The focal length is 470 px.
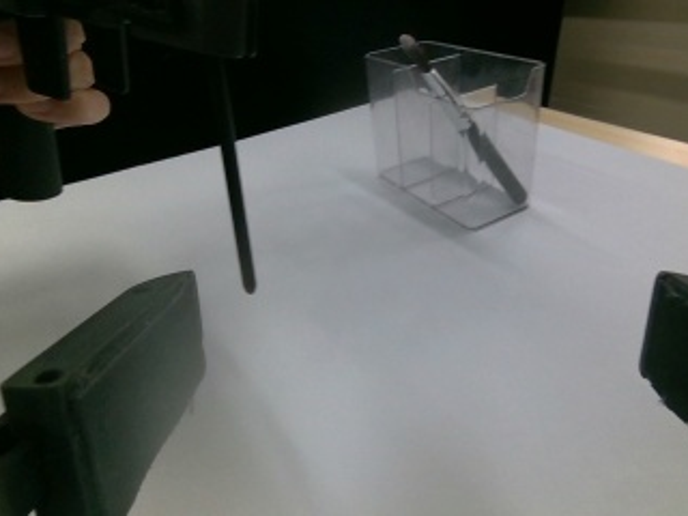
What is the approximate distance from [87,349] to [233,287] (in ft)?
0.78

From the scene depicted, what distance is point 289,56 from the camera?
822 mm

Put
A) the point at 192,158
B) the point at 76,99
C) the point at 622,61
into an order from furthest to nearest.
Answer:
the point at 622,61 > the point at 192,158 > the point at 76,99

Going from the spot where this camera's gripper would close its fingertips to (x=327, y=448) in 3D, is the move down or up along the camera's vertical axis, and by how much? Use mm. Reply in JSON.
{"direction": "down", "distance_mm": 73}

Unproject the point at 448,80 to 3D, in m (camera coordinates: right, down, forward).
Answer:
(0.079, -0.133, 0.345)

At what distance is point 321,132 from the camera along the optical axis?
0.52 meters

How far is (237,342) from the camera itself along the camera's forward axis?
257 mm

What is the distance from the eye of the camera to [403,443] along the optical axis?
19.1 centimetres

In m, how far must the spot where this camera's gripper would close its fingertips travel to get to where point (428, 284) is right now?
0.17

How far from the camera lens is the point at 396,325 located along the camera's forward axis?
0.25 metres

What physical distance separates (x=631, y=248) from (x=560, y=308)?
0.08m

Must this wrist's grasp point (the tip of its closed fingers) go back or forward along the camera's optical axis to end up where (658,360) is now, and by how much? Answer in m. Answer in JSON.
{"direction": "back", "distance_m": 0.031}

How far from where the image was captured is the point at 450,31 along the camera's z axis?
1.00 metres

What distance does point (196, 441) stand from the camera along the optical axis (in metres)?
0.21

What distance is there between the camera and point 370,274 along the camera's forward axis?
0.29 m

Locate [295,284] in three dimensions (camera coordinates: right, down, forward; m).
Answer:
(-0.029, 0.017, 0.293)

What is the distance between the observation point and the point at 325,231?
0.34m

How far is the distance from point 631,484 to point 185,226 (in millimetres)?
329

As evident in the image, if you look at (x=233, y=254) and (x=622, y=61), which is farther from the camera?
(x=622, y=61)

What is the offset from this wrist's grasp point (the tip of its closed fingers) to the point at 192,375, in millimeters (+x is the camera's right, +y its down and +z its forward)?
(-45, 15, -25)

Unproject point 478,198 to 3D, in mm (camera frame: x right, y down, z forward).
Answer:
(91, -40, 308)

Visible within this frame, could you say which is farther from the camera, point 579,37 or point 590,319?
point 579,37

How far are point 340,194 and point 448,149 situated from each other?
0.11 metres

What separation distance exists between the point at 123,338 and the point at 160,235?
32.2cm

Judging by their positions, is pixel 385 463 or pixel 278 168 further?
pixel 278 168

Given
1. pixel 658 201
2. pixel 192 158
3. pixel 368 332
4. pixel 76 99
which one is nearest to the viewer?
pixel 76 99

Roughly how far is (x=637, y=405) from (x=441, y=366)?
0.09 m
